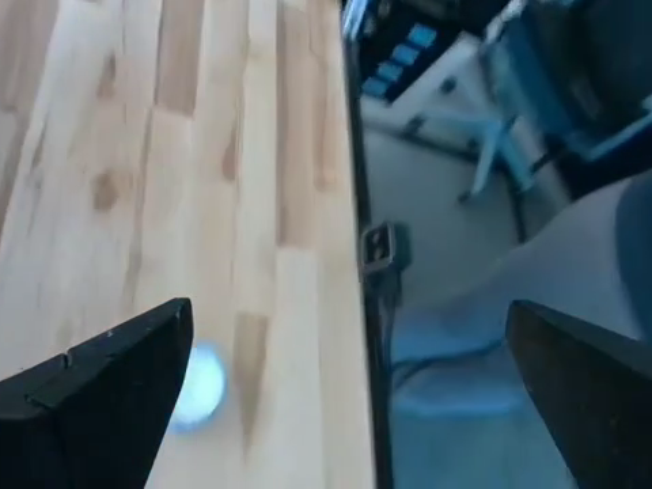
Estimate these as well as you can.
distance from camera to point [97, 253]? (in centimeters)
34.9 cm
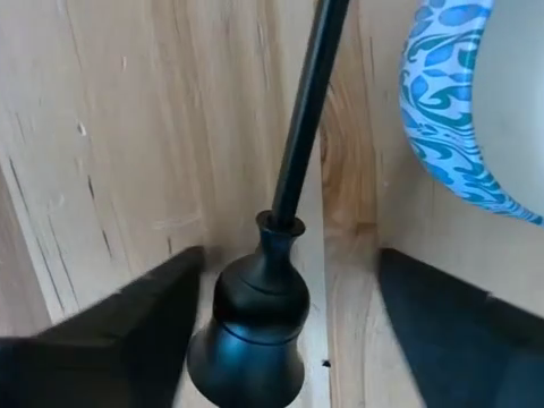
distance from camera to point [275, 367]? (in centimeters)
8.9 cm
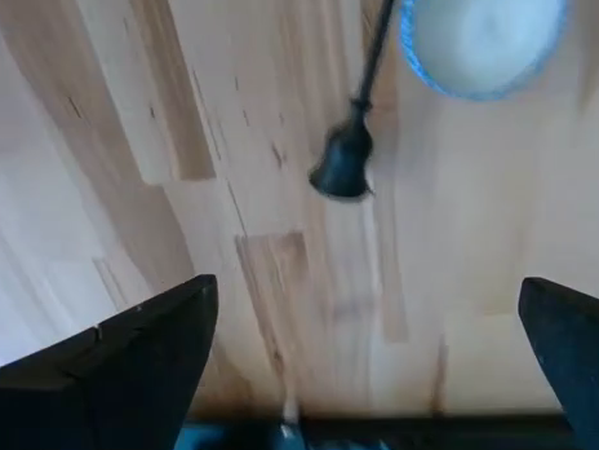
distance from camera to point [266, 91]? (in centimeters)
22.5 cm
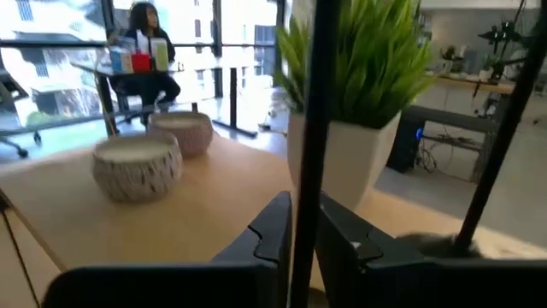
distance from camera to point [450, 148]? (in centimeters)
234.6 cm
